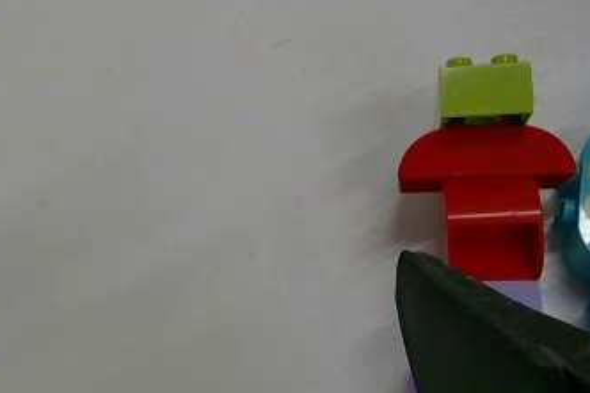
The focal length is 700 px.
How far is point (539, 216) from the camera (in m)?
0.241
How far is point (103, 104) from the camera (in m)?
0.375
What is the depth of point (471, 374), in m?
0.107
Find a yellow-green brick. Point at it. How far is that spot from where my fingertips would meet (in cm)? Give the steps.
Where the fingertips would meet: at (183, 267), depth ≈ 14.9 cm
Yellow-green brick: at (493, 91), depth ≈ 24.7 cm
Ahead = object depth - fingertip depth = 24.7 - 14.9 = 9.8 cm
Right of the fingertips ≈ 10.6 cm
Down from the fingertips ≈ -5.2 cm
Straight-line distance = √(ahead² + right² + down²) = √(9.8² + 10.6² + (-5.2)²) = 15.3 cm
